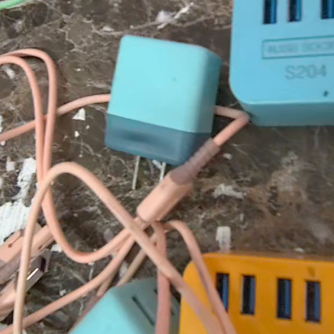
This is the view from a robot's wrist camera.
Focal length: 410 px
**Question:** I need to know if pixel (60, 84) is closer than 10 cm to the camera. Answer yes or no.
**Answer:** No.

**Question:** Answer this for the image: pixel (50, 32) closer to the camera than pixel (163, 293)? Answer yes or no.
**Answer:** No.

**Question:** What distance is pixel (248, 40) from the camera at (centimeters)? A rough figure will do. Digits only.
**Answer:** 15

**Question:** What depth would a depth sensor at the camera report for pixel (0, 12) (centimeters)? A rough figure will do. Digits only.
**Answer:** 25

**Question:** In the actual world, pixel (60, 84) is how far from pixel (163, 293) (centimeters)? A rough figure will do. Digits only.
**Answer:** 13

